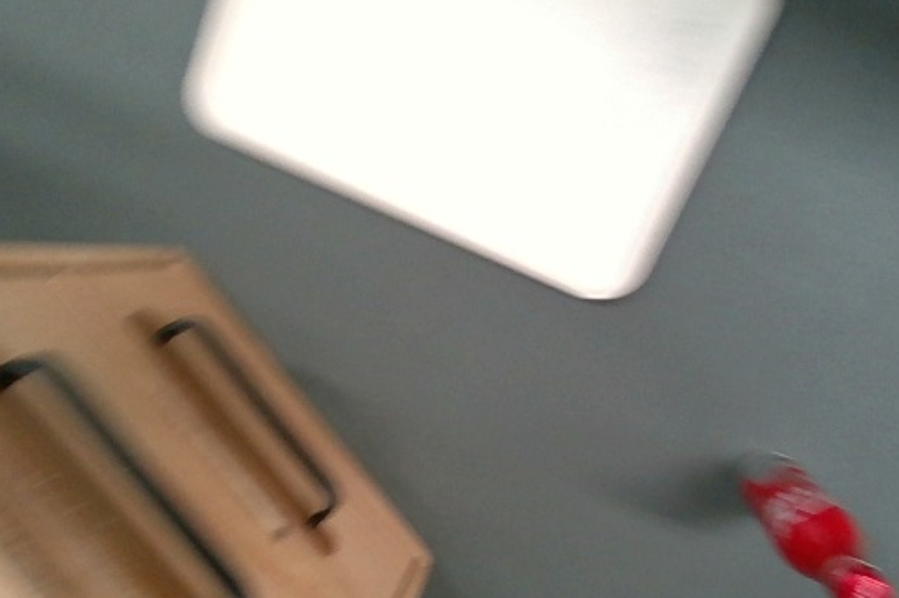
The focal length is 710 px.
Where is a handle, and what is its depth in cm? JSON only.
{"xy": [22, 367], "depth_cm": 34.1}
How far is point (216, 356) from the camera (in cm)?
51.5
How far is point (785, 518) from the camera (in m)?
0.489
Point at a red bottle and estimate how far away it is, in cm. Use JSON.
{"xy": [808, 525], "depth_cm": 47.0}
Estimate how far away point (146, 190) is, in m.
0.581
